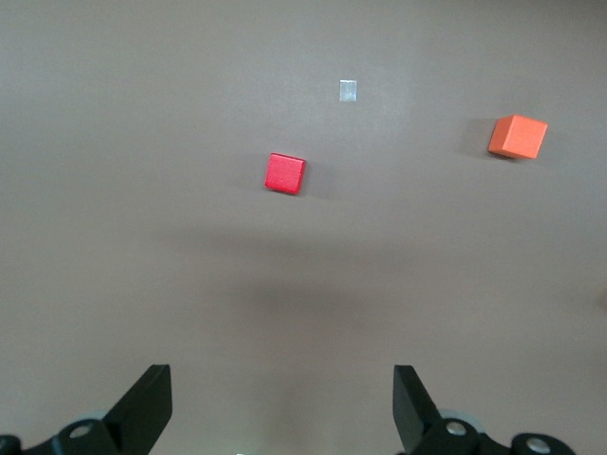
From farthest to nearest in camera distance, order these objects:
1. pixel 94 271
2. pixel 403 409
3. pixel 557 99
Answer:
pixel 94 271, pixel 557 99, pixel 403 409

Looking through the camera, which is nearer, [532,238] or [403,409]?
[403,409]

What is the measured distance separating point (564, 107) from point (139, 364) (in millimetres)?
787

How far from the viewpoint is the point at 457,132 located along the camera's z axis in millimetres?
555

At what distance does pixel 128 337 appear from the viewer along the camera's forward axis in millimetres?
641

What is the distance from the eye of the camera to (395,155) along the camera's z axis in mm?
566

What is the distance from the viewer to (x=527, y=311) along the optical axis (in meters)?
0.601

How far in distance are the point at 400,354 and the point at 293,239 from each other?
0.264 meters

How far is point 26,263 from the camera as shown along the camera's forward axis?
625 millimetres

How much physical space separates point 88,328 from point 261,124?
0.454 metres

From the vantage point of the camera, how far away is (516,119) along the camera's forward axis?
0.500 metres

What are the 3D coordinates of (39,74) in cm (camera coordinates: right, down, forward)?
(-39.6, -23.0, 56.8)

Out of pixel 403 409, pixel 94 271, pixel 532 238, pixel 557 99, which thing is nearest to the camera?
pixel 403 409

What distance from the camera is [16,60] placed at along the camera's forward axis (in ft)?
1.856

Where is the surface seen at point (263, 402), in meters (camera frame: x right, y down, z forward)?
(-0.069, 0.306, 0.653)

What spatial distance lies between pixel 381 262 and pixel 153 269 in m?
0.369

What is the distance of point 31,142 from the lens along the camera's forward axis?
1.927 feet

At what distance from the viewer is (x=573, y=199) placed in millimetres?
564

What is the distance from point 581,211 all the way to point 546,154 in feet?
0.350

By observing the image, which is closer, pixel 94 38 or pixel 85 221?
pixel 94 38

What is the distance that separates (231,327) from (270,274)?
0.116 metres

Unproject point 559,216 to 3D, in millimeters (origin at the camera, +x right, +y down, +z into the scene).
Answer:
(393, -16, 570)

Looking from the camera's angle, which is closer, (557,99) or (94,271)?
(557,99)
